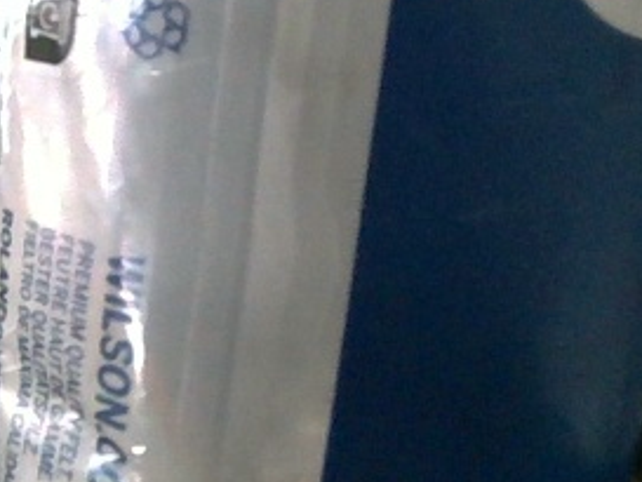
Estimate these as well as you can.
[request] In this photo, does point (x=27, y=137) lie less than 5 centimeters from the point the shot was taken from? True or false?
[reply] false
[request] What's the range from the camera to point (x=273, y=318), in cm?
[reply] ~6.6 centimeters
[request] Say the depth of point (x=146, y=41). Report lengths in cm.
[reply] ~6.2 centimeters
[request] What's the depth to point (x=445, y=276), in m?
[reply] ~0.069 meters
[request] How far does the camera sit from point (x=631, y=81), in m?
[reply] ~0.072 meters
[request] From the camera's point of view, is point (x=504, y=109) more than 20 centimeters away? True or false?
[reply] false
